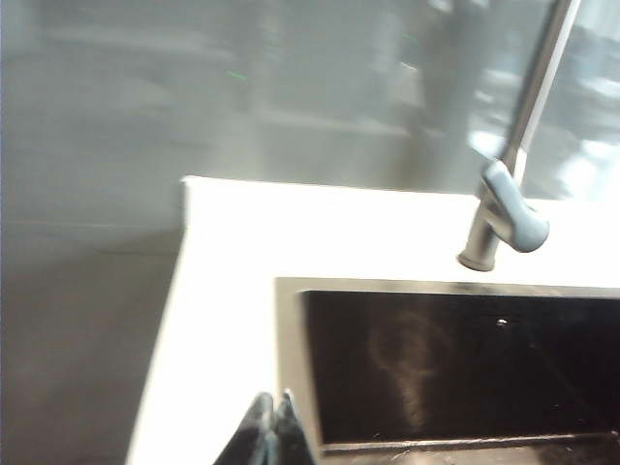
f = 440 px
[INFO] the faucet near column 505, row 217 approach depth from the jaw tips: 316 millimetres
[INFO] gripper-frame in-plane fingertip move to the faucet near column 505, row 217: 186 millimetres right; 113 millimetres down
